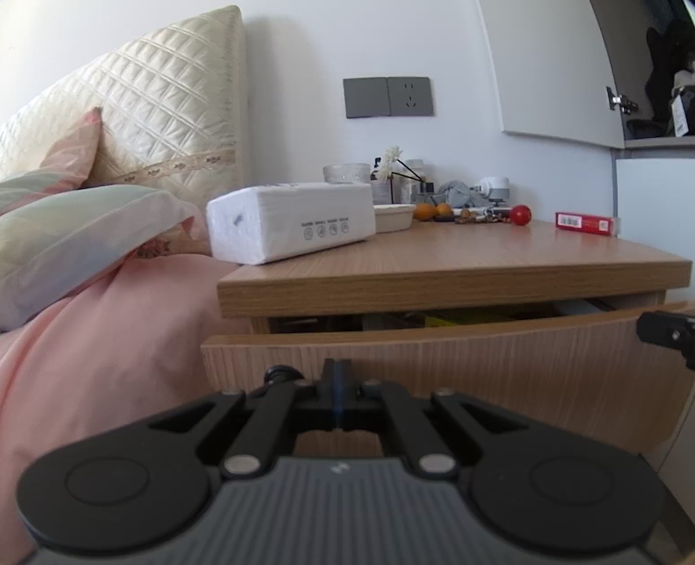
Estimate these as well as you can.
Q: Which of the spot at pixel <244, 23> and the white tissue pack @ <292, 223> is at the front, depth-wise? Tell me briefly.
A: The white tissue pack @ <292, 223>, by the look of it.
Q: Report the point-to-point distance between the white tissue pack @ <292, 223> and the spot at pixel <625, 318>. [cm] Tell me briefly.
A: That's roughly 24.2 centimeters.
Q: For the spot at pixel <105, 66> and the spot at pixel <337, 278>, how much farther from the camera is the first? [cm] Tell me briefly.
A: The gap is 24.3 centimeters.
Q: what's the real distance the spot at pixel <105, 66> to the pink bed @ <77, 341>
[cm] Tell me briefly.
A: Around 64.7 centimeters.
